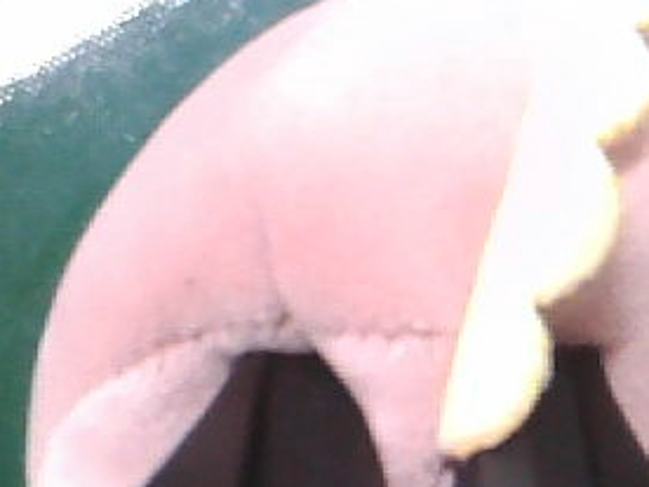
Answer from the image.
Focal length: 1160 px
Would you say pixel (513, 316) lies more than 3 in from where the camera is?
yes
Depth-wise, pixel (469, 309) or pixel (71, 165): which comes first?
pixel (469, 309)
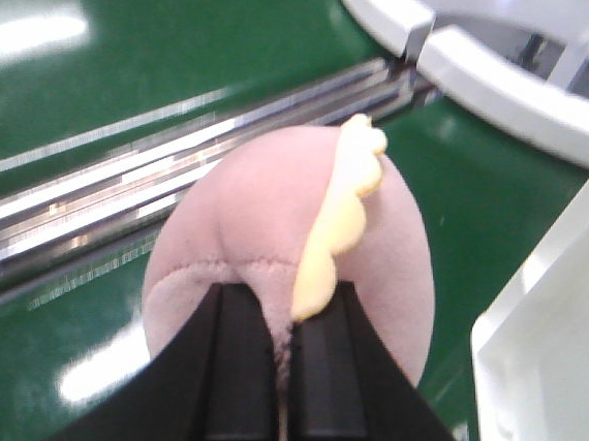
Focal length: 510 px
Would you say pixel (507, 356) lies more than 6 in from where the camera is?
yes
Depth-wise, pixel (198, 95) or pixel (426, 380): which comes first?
pixel (426, 380)
